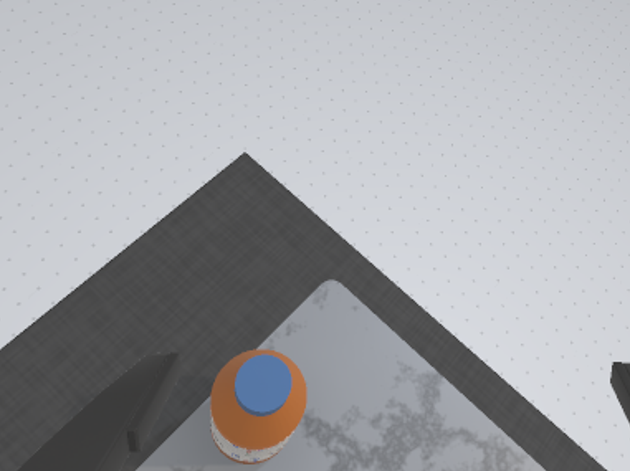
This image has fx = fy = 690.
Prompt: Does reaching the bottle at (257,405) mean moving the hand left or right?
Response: left

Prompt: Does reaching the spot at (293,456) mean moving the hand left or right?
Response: left

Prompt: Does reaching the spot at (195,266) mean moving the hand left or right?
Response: left

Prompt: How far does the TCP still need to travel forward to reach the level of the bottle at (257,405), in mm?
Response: 172

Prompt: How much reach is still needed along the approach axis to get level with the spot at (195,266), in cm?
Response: 32.9

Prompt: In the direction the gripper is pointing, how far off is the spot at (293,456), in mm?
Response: 247

